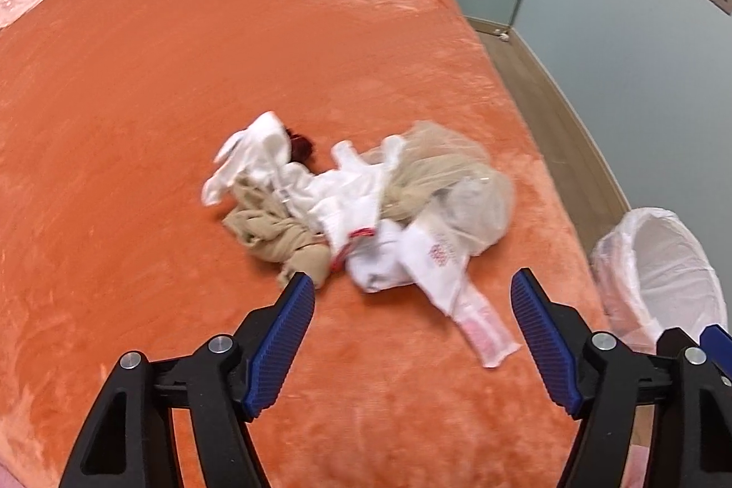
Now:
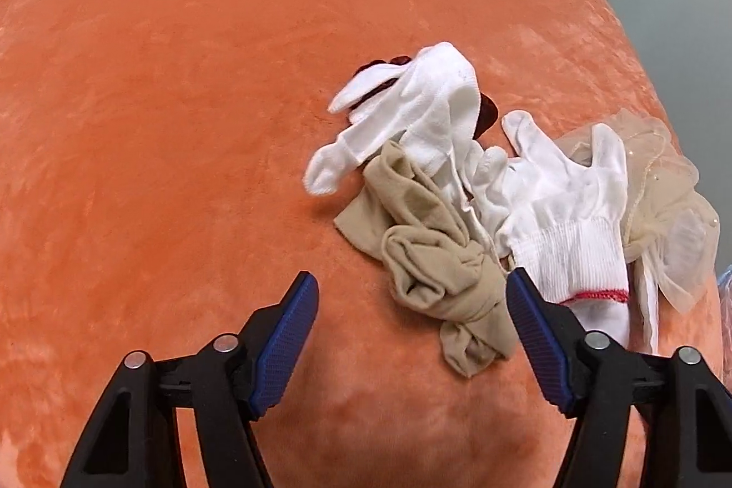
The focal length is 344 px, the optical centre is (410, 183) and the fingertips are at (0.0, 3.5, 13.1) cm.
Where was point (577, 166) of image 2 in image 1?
[368, 166]
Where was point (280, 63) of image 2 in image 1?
[194, 139]
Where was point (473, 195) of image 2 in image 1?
[287, 192]
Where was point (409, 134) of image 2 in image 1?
[251, 166]
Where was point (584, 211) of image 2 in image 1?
[361, 192]
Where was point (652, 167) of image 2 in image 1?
[427, 154]
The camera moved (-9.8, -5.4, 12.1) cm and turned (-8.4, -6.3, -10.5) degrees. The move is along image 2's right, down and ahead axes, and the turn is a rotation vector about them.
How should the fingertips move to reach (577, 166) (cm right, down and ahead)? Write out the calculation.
Match in image 1: (368, 166)
Lens distortion: too large to triangulate
Depth by eye ~ 18.7 cm
Right of the camera ~ 9.9 cm
Down from the camera ~ -1.0 cm
Offset = (right, down, depth) - fingertips = (9.9, -1.0, 18.7) - (0.0, 3.5, 13.1) = (9.9, -4.5, 5.6) cm
Is that point where the fingertips would close? no
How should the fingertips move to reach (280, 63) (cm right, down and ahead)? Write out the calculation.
Match in image 1: (194, 139)
Lens distortion: too large to triangulate
Depth by eye ~ 21.3 cm
Right of the camera ~ -8.9 cm
Down from the camera ~ -8.2 cm
Offset = (right, down, depth) - fingertips = (-8.9, -8.2, 21.3) - (0.0, 3.5, 13.1) = (-8.9, -11.7, 8.2) cm
Is that point where the fingertips would close? no
